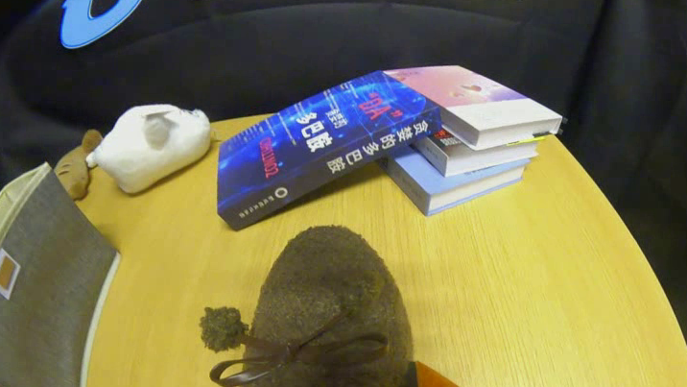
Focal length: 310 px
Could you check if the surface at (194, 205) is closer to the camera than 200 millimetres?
no
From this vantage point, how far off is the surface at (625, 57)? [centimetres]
~47.0 centimetres
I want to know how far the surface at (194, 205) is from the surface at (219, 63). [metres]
~0.393 metres
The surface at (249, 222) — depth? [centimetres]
~34.8 centimetres
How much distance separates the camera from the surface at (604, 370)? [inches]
~6.1 inches
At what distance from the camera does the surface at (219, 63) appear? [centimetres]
~58.6 centimetres
